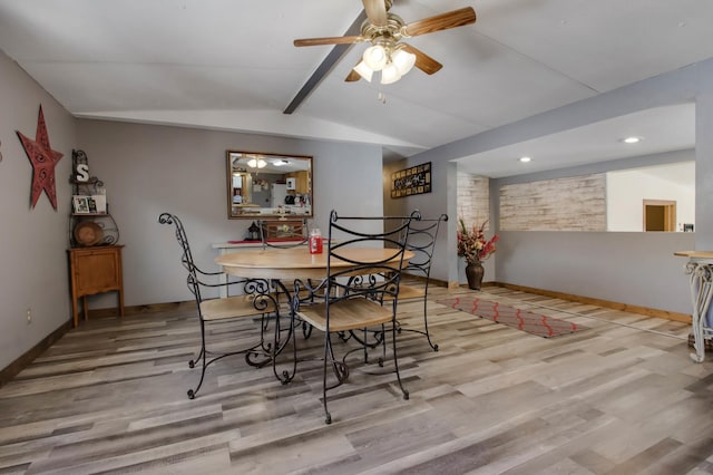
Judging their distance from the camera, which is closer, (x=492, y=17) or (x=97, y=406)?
(x=97, y=406)

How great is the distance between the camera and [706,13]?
2113 millimetres

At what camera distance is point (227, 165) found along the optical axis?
4.57 m

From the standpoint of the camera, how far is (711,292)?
246 cm

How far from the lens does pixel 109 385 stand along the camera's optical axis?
2.26 meters

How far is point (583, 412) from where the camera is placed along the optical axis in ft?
6.16

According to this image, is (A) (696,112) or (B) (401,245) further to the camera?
(A) (696,112)

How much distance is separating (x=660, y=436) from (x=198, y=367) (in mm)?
2800

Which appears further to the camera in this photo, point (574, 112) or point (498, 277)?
point (498, 277)

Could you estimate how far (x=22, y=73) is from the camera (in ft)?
9.04

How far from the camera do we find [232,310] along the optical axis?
2268mm

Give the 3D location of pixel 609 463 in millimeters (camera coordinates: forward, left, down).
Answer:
(1476, -1103, 982)

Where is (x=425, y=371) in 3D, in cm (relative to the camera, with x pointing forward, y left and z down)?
(240, -49, 95)

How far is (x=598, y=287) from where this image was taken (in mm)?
4496

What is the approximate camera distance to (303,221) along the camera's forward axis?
498 centimetres

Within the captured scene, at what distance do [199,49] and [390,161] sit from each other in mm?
4624

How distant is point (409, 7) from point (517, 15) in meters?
0.75

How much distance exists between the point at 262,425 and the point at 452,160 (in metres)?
4.46

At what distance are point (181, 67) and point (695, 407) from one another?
14.7ft

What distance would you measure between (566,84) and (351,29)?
203cm

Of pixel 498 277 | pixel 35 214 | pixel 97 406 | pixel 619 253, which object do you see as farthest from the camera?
pixel 498 277

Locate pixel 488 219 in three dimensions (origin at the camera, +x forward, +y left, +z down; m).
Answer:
(6.00, -2.34, -0.33)

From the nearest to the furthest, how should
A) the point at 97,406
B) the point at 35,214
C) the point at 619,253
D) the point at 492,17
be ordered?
1. the point at 97,406
2. the point at 492,17
3. the point at 35,214
4. the point at 619,253
